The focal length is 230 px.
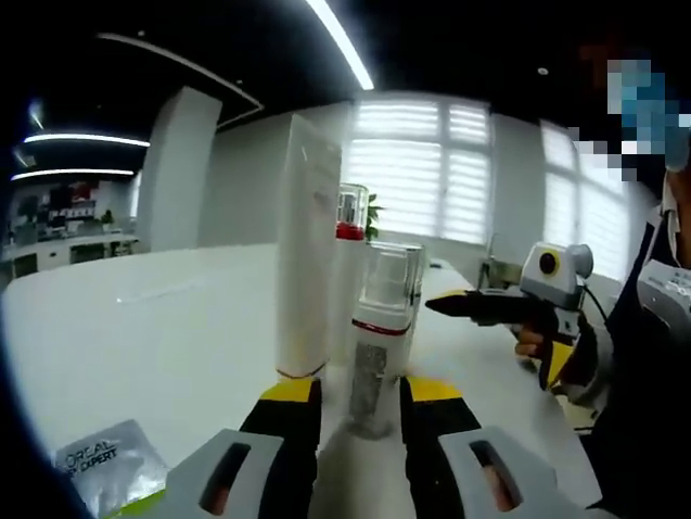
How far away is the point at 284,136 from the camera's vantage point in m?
2.810

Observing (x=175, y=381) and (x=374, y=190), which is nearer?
(x=175, y=381)

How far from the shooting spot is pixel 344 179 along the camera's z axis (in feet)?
8.591

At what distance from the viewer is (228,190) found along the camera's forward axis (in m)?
3.144

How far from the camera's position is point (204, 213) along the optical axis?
3.342 m

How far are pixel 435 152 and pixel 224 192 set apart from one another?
3.059m

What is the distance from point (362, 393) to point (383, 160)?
8.790ft

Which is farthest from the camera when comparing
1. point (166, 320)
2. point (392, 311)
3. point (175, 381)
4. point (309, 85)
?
point (309, 85)

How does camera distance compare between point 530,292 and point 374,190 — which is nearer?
point 530,292

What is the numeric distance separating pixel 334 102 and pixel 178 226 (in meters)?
2.507

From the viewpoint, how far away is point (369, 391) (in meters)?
0.121

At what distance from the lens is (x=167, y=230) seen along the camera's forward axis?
6.786ft

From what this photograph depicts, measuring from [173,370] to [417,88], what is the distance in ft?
10.673

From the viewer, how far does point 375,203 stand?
2.524 meters

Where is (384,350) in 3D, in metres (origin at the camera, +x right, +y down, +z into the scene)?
(0.021, 0.048, 0.115)

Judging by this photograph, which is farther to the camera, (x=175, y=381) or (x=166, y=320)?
(x=166, y=320)

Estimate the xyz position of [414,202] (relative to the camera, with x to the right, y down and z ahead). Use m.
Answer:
(0.754, -0.632, 2.400)

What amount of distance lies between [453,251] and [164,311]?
249.7 cm

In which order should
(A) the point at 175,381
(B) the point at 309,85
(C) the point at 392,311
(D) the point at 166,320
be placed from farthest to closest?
1. (B) the point at 309,85
2. (D) the point at 166,320
3. (A) the point at 175,381
4. (C) the point at 392,311

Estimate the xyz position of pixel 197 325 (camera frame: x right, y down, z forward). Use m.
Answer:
(-0.196, 0.082, 0.250)

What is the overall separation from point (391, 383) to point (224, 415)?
123mm

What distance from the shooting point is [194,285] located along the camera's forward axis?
414mm

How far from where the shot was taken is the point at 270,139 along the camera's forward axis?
2.878 meters
